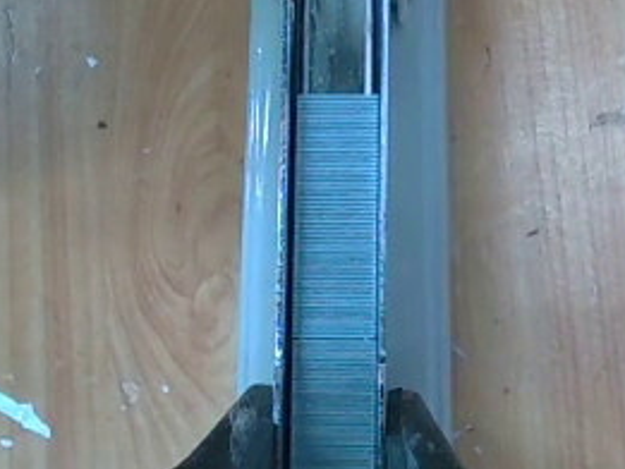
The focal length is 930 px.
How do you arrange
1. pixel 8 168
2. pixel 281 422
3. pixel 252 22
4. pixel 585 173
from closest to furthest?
pixel 281 422 < pixel 585 173 < pixel 252 22 < pixel 8 168

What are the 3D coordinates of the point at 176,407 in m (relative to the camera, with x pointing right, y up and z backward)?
(-0.026, -0.034, -0.182)

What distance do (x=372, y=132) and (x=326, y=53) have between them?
0.014 meters

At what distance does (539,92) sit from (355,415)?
6.6 cm

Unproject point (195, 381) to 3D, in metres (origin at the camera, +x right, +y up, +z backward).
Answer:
(-0.022, -0.029, -0.181)

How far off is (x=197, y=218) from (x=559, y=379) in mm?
76

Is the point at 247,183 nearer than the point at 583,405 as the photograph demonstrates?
No

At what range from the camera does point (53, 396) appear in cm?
19.5

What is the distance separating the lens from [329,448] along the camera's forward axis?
0.127 m

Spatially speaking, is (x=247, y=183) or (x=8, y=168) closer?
(x=247, y=183)

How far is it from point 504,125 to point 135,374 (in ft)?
0.285

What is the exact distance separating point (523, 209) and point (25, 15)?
4.73 inches

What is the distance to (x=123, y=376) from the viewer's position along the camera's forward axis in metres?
0.188

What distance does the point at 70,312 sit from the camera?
196 mm

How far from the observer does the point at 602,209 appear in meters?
0.150

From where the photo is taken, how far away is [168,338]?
184 millimetres

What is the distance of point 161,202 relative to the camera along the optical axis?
0.189m

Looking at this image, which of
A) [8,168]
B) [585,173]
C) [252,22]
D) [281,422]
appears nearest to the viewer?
[281,422]

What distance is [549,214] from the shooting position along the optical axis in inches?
6.06

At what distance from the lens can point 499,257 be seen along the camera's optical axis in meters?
0.157

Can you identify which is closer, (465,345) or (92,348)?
(465,345)

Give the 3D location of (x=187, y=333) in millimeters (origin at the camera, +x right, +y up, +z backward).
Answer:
(-24, -20, -183)
